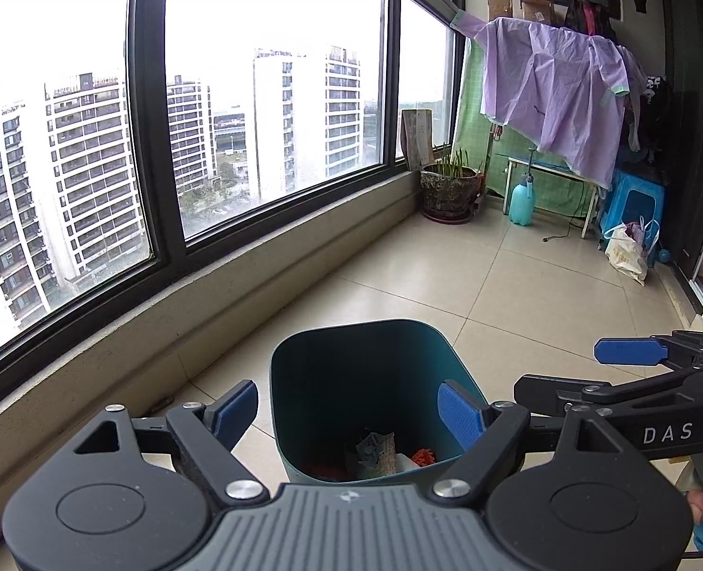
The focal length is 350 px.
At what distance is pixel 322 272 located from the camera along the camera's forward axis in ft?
3.966

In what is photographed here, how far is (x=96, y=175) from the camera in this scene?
572 mm

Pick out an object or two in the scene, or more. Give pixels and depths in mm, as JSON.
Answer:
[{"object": "potted plant", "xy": [448, 190], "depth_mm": 1669}, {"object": "dark teal trash bin", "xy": [352, 364], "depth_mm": 509}, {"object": "blue stool", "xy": [632, 209], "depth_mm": 1465}, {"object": "plastic bag", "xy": [628, 256], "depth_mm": 1330}, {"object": "teal spray bottle", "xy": [522, 202], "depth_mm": 1763}]

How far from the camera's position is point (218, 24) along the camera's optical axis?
66.6 centimetres

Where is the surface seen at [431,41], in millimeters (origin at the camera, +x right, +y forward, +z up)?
(476, 1752, 1520)

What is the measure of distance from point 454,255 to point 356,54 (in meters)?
0.935

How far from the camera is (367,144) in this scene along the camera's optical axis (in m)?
1.465

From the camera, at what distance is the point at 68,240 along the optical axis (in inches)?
21.78

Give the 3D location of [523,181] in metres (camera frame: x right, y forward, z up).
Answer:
(0.956, 1.740, 0.599)

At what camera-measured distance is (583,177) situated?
150.8 centimetres

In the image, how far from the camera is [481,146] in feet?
6.505

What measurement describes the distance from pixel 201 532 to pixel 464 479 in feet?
0.173

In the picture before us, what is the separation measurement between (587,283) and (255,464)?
4.718 feet

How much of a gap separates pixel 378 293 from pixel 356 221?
0.355 meters

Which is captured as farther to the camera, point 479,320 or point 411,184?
point 411,184

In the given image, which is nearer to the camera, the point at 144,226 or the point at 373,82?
the point at 144,226

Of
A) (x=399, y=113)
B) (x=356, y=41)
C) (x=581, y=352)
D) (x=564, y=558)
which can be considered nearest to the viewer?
(x=564, y=558)

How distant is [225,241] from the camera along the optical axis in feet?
2.842
